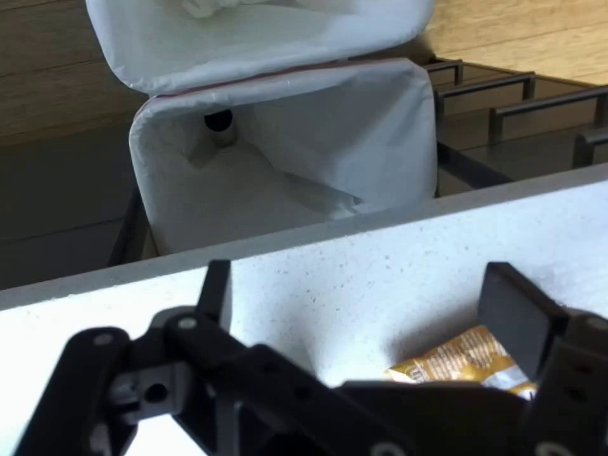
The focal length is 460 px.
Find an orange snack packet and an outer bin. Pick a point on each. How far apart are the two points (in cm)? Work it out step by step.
Orange snack packet: at (461, 354), depth ≈ 42.8 cm
Outer bin: at (265, 44), depth ≈ 53.3 cm
Offset in the image plane ≈ 37.4 cm
Depth offset = 53.3 − 42.8 = 10.5 cm
Total distance = √(offset in the image plane² + depth offset²) = √(37.4² + 10.5²) = 38.8 cm
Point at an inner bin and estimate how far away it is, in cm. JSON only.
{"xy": [353, 126], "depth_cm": 61.5}
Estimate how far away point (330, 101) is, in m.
0.587
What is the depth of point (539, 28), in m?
1.273
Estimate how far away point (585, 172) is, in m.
0.432
